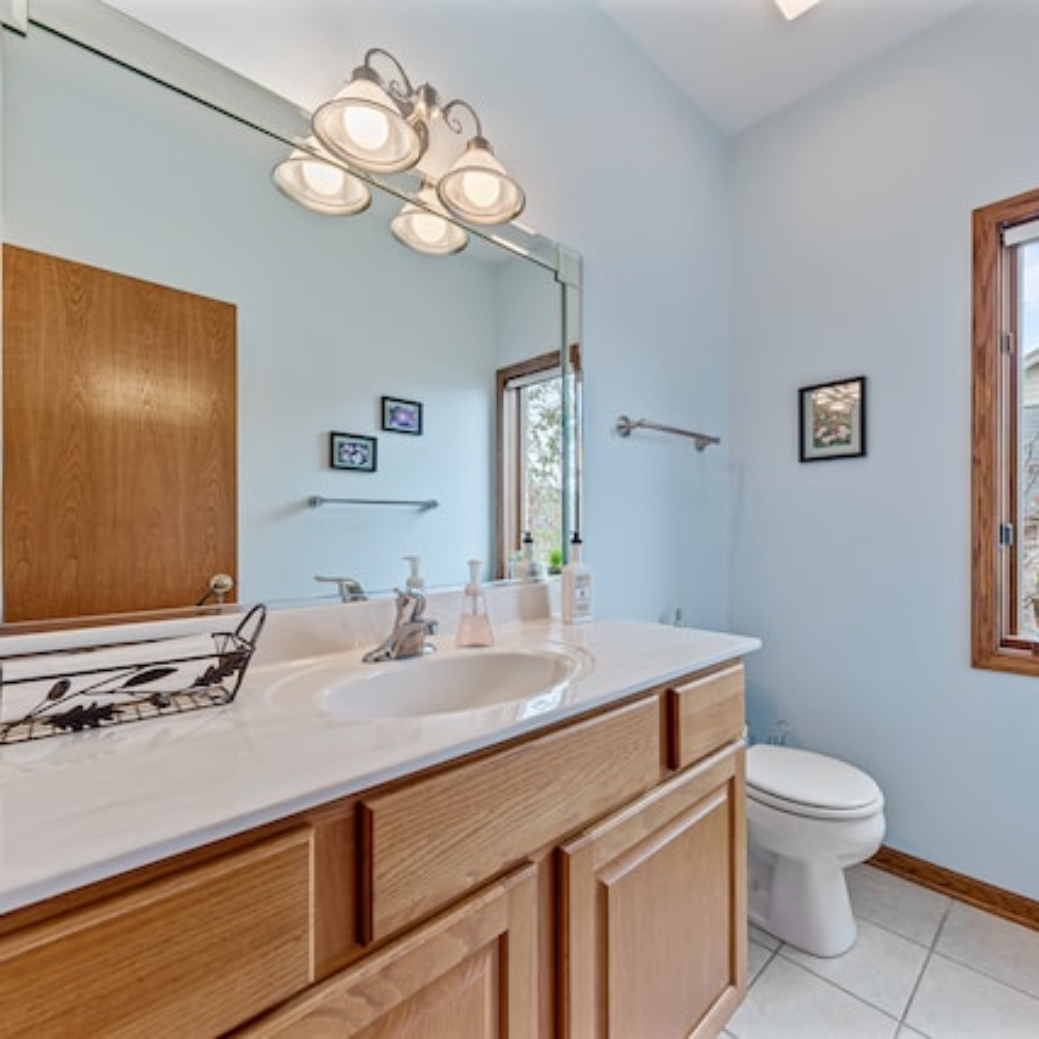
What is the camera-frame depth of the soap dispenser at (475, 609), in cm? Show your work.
Opposite edges: (474, 558), (474, 648)
True span across the view ≈ 19.1 cm
Span in pixels = 648 - 558 = 90 px
Focal length ≈ 580 px
Depth = focal length × true span / span in pixels = 580 × 19.1 / 90 = 123.1 cm
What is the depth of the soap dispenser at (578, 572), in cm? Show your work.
Opposite edges: (576, 531), (576, 623)
True span across the view ≈ 23.9 cm
Span in pixels = 623 - 531 = 92 px
Depth = focal length × true span / span in pixels = 580 × 23.9 / 92 = 150.7 cm
